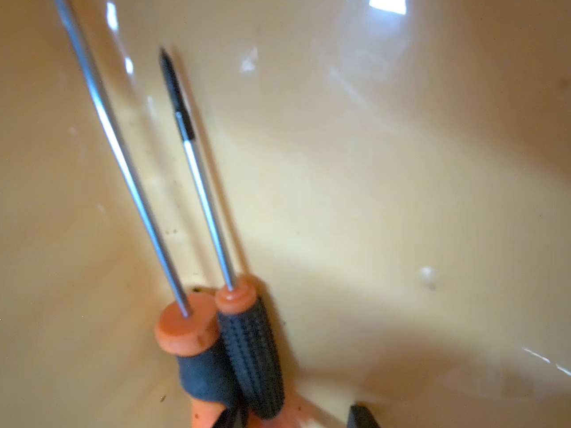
Which border of the frame, left or right, lies furthest from the thicker orange-and-black screwdriver at 193,335? Answer: right
If the shallow yellow plastic storage box at 475,180 had to be moved to sit on the centre marker, should it go left or right? Answer: left
Ignoring the half of the frame that the part of the shallow yellow plastic storage box at 475,180 is missing from, which half remains to look at, left or right? Answer: right
